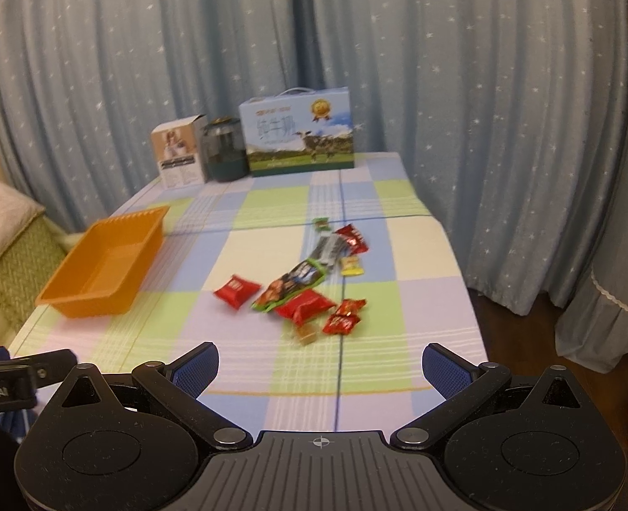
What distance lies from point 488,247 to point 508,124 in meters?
0.533

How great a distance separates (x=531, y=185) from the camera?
92.6 centimetres

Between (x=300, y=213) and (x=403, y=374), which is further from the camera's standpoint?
(x=300, y=213)

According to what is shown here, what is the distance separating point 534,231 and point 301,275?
1045 millimetres

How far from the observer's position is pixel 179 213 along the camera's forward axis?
0.685m

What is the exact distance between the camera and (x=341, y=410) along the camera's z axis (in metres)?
0.281

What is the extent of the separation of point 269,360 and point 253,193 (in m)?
0.466

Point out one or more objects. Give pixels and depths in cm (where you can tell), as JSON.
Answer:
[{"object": "clear-wrapped candy", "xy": [307, 335]}, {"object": "long green packet", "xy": [292, 284], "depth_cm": 41.9}, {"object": "red packet", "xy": [237, 292], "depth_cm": 40.9}, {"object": "empty orange tray", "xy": [107, 261], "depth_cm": 55.9}]

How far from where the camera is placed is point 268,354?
1.139ft

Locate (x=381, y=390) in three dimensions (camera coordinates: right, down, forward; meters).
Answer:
(0.068, 0.137, 0.293)

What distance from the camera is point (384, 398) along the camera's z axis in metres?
0.285

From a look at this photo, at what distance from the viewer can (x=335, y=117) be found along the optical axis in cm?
70.4

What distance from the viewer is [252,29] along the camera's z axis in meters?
0.692

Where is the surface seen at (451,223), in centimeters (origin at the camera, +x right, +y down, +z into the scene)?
(49.7, -12.0, 105.4)

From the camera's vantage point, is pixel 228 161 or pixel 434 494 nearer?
pixel 434 494

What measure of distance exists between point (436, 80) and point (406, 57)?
114 mm

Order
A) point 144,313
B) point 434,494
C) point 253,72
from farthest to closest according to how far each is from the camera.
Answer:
1. point 253,72
2. point 144,313
3. point 434,494

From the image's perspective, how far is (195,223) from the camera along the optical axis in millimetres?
633
